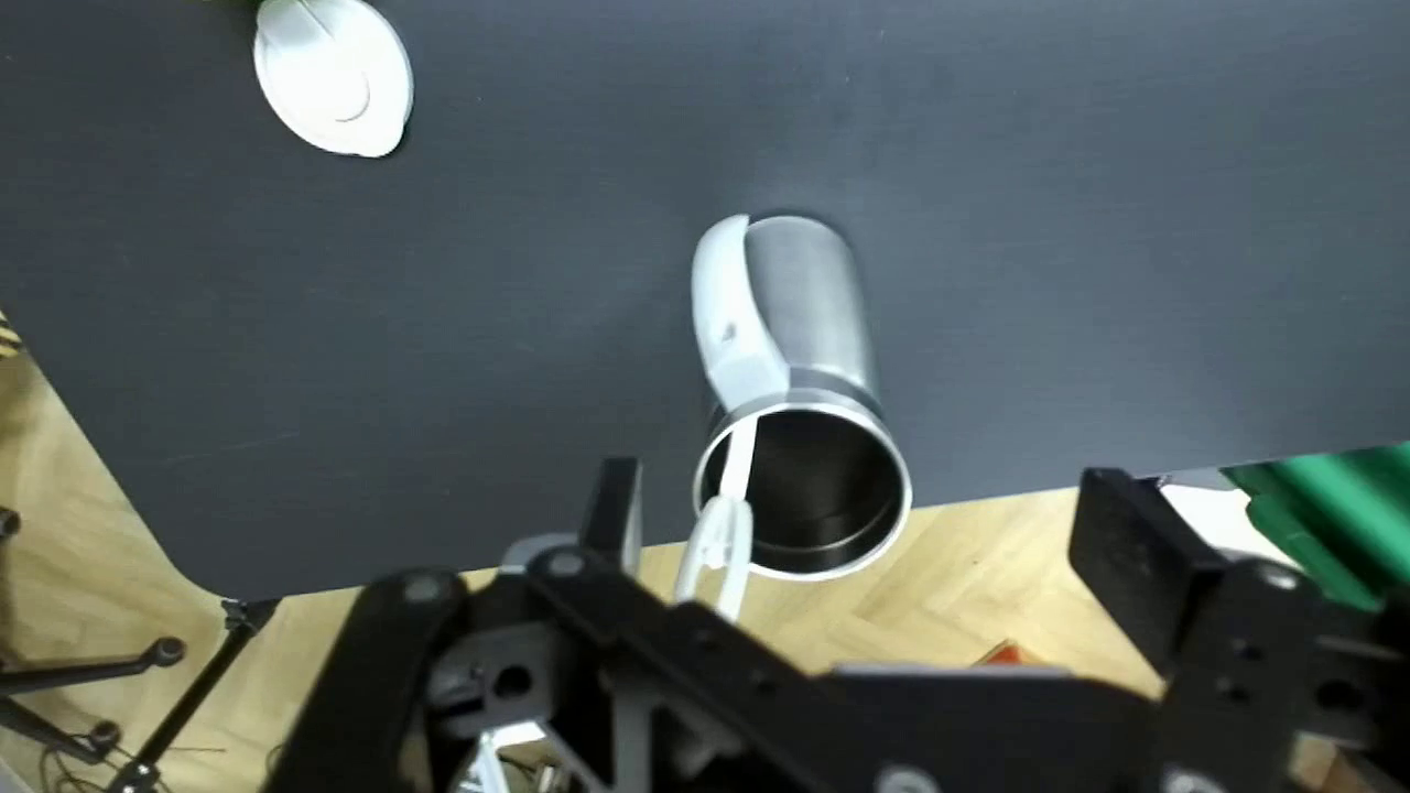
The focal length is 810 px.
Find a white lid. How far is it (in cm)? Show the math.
Pixel: (336, 77)
Opposite edges: (258, 79), (412, 79)
Apparent size = 412 - 258 = 154 px
Actual size ≈ 8.8 cm
Distance = focal length · actual size / apparent size = 810 · 8.8 / 154 = 46.3 cm
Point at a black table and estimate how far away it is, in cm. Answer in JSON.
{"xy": [496, 276], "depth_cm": 52.4}
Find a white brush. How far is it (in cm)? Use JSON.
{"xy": [716, 540], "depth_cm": 28.9}
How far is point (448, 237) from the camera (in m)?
0.513
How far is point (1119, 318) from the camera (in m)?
0.514
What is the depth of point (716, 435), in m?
0.300
